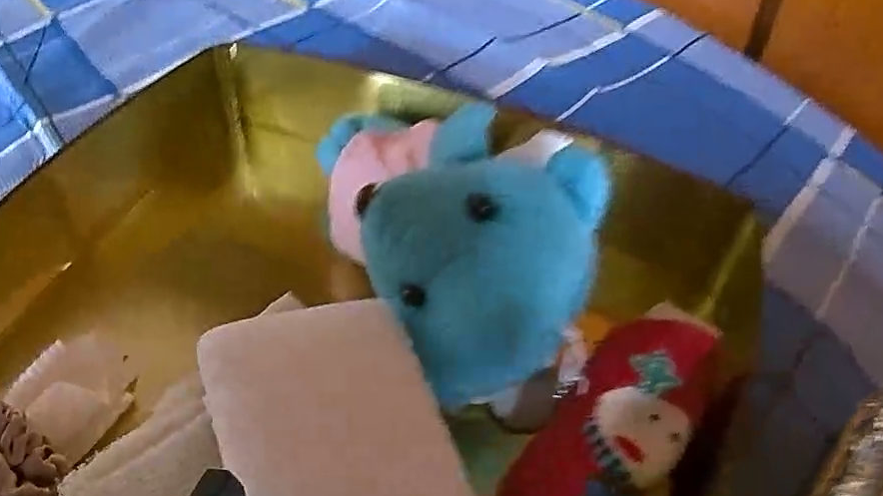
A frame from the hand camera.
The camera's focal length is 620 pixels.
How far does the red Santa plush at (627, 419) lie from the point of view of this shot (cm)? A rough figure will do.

18 cm

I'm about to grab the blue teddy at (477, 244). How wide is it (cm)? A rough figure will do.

8 cm

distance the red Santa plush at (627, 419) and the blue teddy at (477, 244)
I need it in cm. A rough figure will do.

7 cm

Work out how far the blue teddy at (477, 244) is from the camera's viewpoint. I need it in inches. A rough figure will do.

7 in

